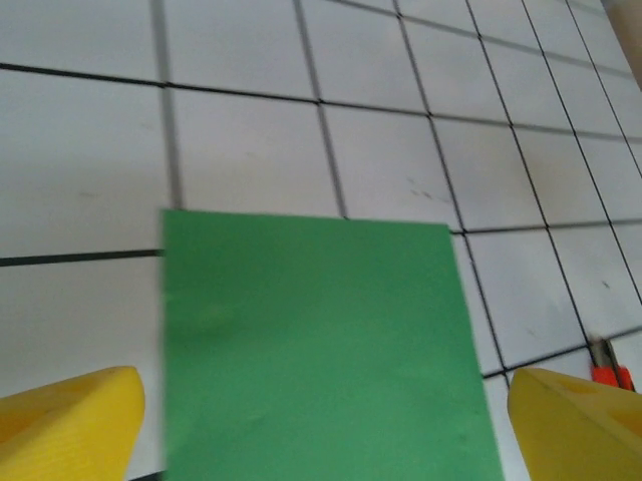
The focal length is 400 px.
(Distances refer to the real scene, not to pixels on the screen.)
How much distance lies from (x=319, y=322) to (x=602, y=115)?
1.439 feet

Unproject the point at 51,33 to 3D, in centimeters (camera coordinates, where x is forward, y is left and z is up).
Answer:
(20.8, 14.2, 11.1)

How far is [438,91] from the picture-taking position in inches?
13.09

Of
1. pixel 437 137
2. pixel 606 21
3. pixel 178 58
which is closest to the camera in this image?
pixel 178 58

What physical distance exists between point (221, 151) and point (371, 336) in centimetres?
13.9

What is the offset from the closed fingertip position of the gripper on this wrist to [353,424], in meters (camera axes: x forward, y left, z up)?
(0.118, -0.017, -0.063)

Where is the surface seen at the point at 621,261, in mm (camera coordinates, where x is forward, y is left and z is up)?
(373, -287, -17)

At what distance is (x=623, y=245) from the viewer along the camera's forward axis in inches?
15.08

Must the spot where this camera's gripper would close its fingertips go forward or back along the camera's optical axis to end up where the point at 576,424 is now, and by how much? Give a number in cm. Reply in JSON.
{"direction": "back", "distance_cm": 2.2}

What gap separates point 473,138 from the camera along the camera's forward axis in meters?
0.333

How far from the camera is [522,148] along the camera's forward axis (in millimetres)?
359

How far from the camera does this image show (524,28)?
43.2 centimetres

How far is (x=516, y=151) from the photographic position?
354mm

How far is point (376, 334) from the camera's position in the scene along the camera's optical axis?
0.771 ft

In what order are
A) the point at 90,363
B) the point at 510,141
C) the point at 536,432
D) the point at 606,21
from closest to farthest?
the point at 536,432, the point at 90,363, the point at 510,141, the point at 606,21

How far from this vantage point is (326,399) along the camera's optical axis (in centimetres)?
20.9

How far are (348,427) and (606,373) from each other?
22.1cm

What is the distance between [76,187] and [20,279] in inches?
1.90

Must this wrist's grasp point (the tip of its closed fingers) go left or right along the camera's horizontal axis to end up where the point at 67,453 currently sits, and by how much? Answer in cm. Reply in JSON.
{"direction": "left", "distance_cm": 4.5}

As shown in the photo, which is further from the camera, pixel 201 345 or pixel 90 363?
pixel 201 345

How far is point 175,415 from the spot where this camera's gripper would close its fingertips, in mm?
116

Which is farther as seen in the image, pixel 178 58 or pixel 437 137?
pixel 437 137

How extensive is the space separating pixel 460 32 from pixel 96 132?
1.103 feet

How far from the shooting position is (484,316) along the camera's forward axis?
0.276m

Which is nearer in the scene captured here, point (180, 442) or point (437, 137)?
point (180, 442)

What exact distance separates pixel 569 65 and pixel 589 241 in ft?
0.743

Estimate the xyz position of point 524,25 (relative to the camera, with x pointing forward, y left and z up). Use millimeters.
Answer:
(435, -227, 241)
